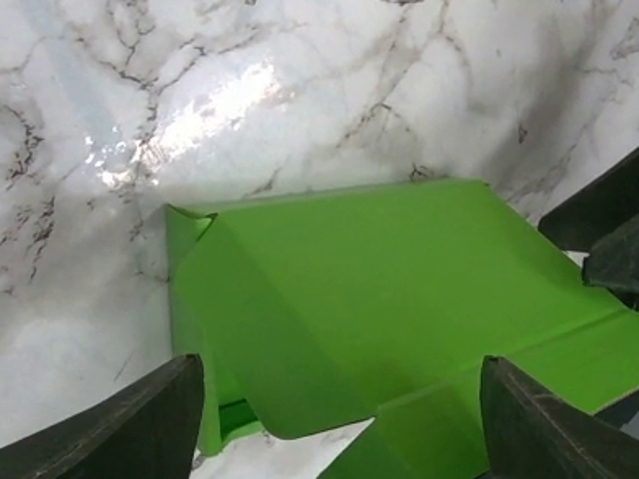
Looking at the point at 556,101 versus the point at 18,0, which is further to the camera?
the point at 556,101

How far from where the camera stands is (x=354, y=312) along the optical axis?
0.569 feet

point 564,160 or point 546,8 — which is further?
point 564,160

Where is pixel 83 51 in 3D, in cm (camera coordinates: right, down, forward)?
(-6.4, -5.1, 18.4)

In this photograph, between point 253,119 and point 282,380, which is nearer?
point 282,380

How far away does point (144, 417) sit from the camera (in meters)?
0.11

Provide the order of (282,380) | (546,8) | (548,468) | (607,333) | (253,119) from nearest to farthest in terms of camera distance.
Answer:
(548,468)
(282,380)
(607,333)
(253,119)
(546,8)

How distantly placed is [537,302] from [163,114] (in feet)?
0.43

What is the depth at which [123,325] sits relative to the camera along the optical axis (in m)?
0.21

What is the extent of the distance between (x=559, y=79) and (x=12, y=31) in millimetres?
244

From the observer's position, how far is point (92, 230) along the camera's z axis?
19.5cm

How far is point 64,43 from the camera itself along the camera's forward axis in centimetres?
18.0

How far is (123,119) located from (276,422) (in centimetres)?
9.9

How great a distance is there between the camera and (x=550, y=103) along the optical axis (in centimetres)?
31.4

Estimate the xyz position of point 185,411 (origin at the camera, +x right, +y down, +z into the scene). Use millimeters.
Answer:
(-28, 36, 133)

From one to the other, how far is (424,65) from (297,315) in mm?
137

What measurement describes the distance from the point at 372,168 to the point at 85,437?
0.18 m

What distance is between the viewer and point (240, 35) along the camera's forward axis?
210 mm

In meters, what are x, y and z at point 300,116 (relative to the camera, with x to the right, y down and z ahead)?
(-0.006, -0.043, 0.230)

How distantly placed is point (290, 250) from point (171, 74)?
6.5cm

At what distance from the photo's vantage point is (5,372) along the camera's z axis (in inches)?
7.45

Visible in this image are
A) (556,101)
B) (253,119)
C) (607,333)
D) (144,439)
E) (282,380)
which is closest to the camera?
(144,439)

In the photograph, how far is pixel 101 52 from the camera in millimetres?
186
